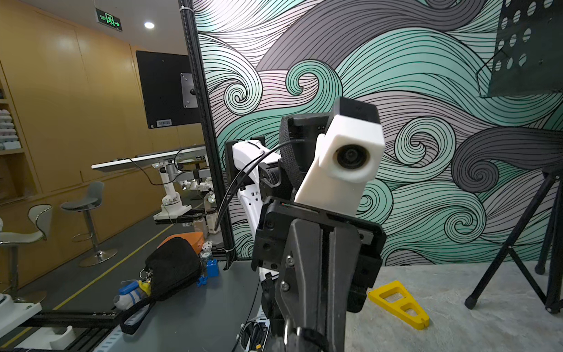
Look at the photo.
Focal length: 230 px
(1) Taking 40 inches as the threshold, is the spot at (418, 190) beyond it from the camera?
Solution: No.
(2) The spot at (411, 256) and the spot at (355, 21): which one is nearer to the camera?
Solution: spot at (355, 21)
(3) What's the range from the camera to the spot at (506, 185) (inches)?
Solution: 26.0
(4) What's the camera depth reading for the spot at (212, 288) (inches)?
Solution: 26.5
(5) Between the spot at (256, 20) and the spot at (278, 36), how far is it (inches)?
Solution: 3.1
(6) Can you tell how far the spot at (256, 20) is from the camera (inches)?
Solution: 26.5
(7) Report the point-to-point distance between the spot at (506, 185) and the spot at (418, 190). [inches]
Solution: 9.2
